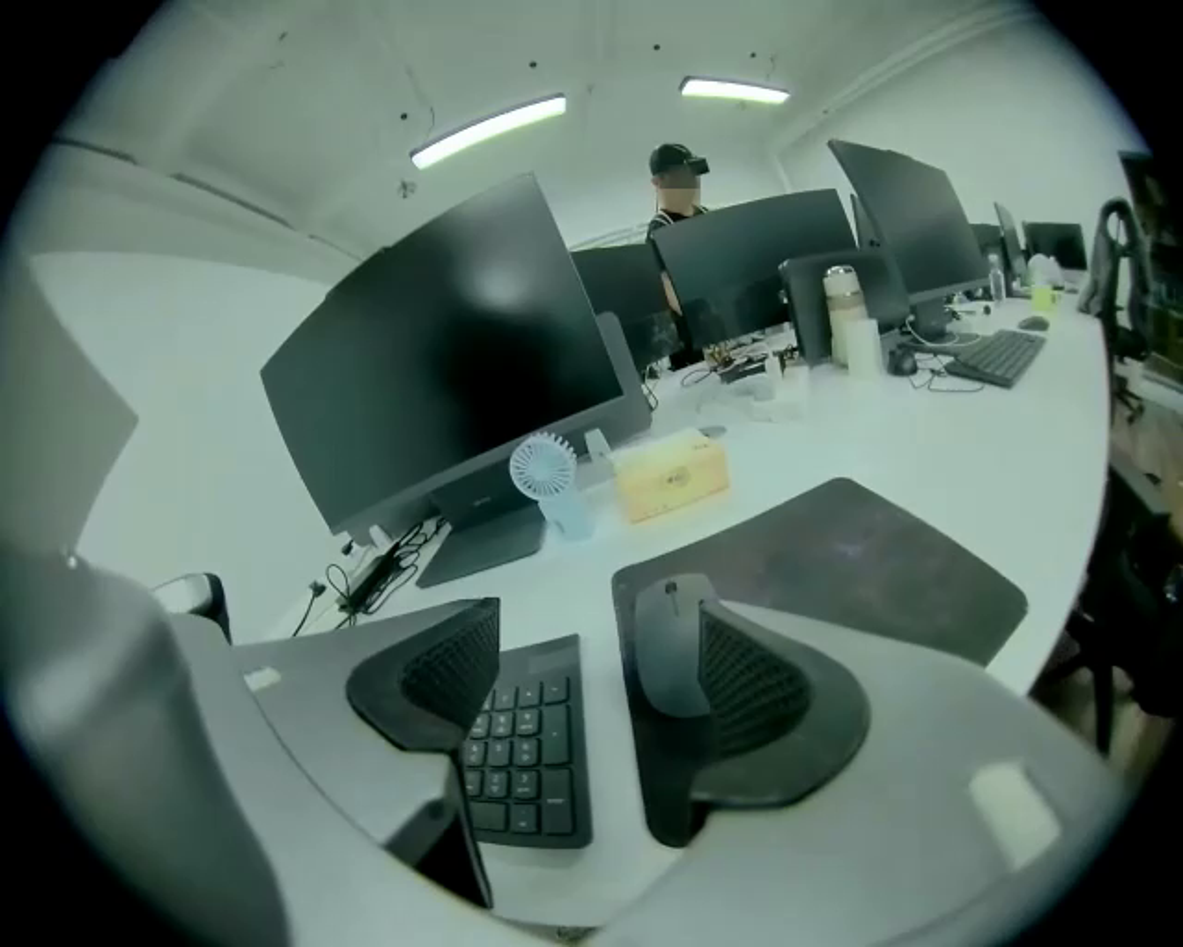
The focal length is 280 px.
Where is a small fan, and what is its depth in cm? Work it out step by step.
Location: (544, 459)
Edges: (521, 443), (587, 513)
Size in the image = √((587 − 521)² + (513 − 443)²) = 96 px
Real size ≈ 10.7 cm
Distance = focal length × real size / size in the image = 280 × 10.7 / 96 = 31.2 cm
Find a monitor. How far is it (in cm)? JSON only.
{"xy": [721, 258], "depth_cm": 60.0}
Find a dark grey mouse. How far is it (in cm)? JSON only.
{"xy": [662, 613], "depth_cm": 16.9}
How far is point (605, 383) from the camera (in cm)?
32.0
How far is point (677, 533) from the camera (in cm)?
26.9
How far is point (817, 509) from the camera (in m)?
0.210
